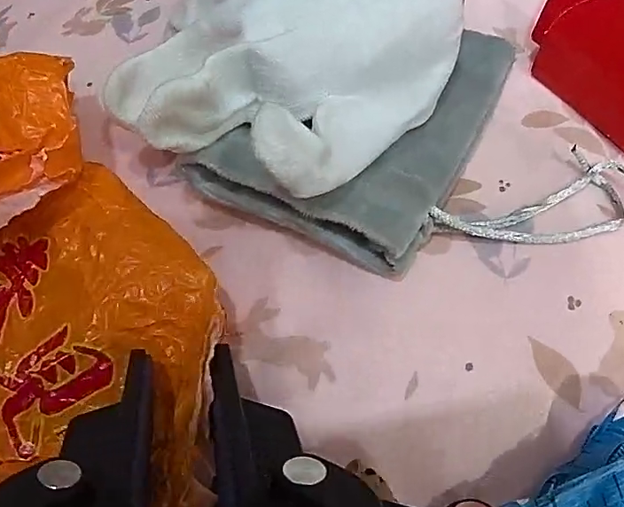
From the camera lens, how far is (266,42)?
136 millimetres

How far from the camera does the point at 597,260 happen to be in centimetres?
13.6

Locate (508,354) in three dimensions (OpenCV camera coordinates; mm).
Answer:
(49, 24, 128)

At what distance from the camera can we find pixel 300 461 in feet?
0.271

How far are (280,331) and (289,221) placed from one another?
2.9 cm

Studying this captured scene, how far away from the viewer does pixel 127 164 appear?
16.8 cm

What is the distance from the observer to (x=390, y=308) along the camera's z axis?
0.448 ft

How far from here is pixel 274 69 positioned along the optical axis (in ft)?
0.445

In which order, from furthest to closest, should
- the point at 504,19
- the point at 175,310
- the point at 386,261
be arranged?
the point at 504,19, the point at 386,261, the point at 175,310

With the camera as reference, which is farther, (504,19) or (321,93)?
(504,19)

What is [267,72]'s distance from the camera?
13.6 centimetres

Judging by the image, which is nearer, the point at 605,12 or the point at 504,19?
the point at 605,12

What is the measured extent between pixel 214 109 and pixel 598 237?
111 mm

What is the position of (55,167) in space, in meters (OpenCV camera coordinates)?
(-0.066, -0.022, 0.130)

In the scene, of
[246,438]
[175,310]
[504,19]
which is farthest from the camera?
[504,19]

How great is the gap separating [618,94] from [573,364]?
0.269 feet

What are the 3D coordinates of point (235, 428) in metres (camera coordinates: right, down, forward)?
(-0.012, 0.030, 0.091)

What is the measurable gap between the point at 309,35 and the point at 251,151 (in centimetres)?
3.5

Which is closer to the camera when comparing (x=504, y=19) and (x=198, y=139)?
(x=198, y=139)

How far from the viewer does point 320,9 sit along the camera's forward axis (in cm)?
13.7

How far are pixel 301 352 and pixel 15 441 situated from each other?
0.235ft

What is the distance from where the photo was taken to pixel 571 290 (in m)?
0.133

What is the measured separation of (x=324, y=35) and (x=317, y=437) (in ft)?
0.327
